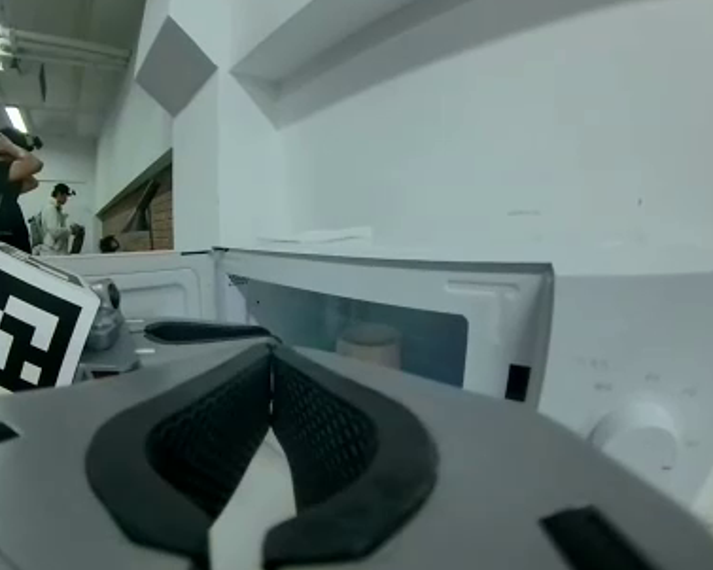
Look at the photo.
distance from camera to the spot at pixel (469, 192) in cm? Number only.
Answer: 47.2
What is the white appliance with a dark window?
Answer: A microwave
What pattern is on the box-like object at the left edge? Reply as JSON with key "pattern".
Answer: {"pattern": "black and white square marker"}
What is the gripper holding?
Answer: Nothing
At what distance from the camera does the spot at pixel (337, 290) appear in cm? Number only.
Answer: 23.1
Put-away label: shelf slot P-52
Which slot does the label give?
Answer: P-52
